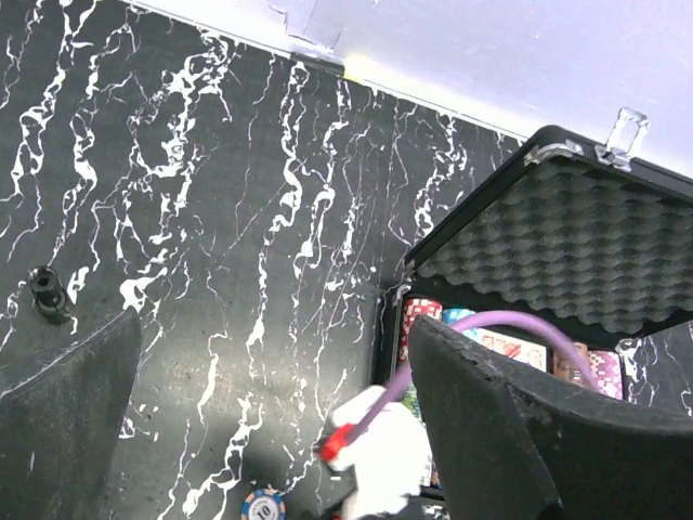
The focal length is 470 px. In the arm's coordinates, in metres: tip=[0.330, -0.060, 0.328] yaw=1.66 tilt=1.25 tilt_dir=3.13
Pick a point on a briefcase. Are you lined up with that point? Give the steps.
Briefcase: pixel (586, 249)
Going straight down, the gripper lands at: (180, 397)
Error right in the image ≈ 0.346 m
Error up in the image ≈ 0.127 m
Image right, in the arm's axes = (cos(yaw), sin(yaw)) = (cos(1.66), sin(1.66)) = (-0.089, 0.996)
Image up, in the arm's axes = (-sin(yaw), cos(yaw)) = (-0.996, -0.089)
Move = error right × image right + error up × image up = 0.346 × (-0.089, 0.996) + 0.127 × (-0.996, -0.089) = (-0.157, 0.333) m
Goal = tip + move = (0.330, -0.060) + (-0.157, 0.333) = (0.173, 0.273) m
Length of the move = √((-0.157)² + 0.333²) = 0.368 m
Lined up (within 0.02 m)? 0.368 ≥ 0.02, so no
